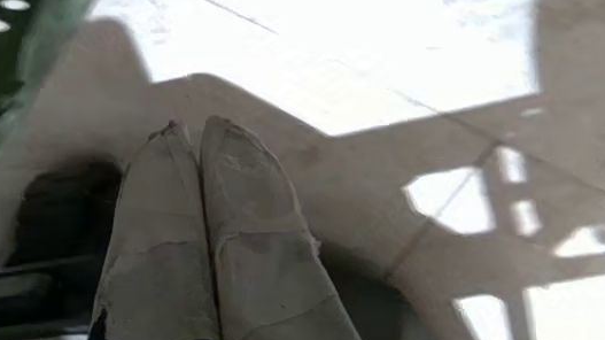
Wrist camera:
the spot at 464,76 distance from lens (inches): 22.5
distance between the spot at 319,36 and the spot at 464,76 (inches): 4.2
which nearer the spot at 319,36 or the spot at 208,219: spot at 208,219
est. distance the spot at 446,35 to the spot at 401,66 (inches): 1.4
the spot at 446,35 camera distance (inches): 21.8
the spot at 136,115 depth value (inches): 23.6
measured depth of the spot at 401,66 (inches): 22.4
Euclidean the spot at 136,115–the spot at 208,219 (inches): 20.4
